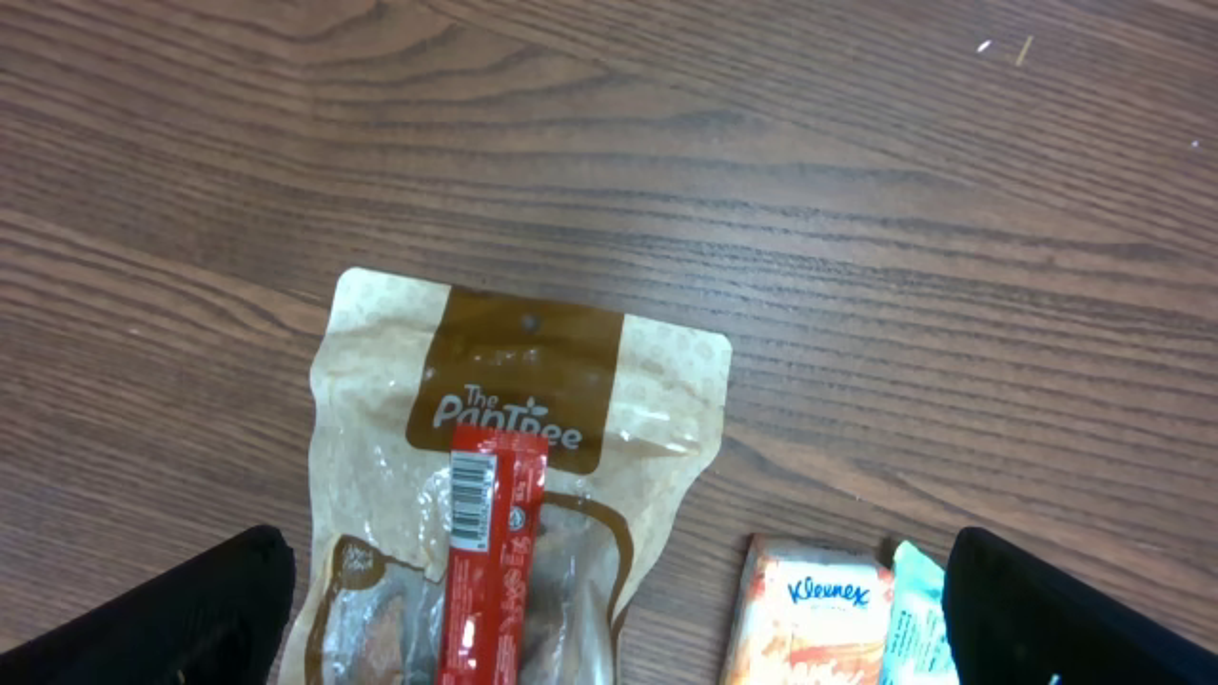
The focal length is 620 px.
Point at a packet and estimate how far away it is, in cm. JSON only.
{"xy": [813, 606], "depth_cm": 22.3}
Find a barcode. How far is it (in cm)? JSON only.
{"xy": [471, 465], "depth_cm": 21.2}
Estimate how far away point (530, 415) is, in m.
0.224
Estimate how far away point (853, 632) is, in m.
0.223
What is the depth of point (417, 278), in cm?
24.3
